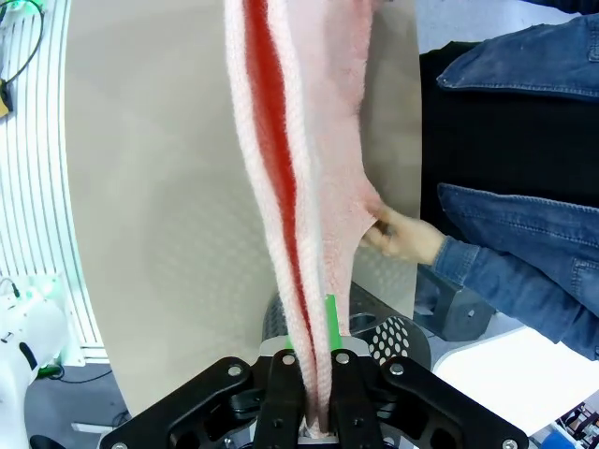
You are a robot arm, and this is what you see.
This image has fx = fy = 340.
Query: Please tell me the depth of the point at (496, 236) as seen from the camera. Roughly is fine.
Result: ~44 cm
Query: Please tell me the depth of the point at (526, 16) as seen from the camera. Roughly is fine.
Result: ~142 cm
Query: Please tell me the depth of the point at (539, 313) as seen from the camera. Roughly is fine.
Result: ~37 cm
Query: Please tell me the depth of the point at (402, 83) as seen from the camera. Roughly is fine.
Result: ~52 cm
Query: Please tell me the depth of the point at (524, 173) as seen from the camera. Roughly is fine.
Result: ~36 cm
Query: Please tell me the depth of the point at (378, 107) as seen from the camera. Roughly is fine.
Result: ~52 cm
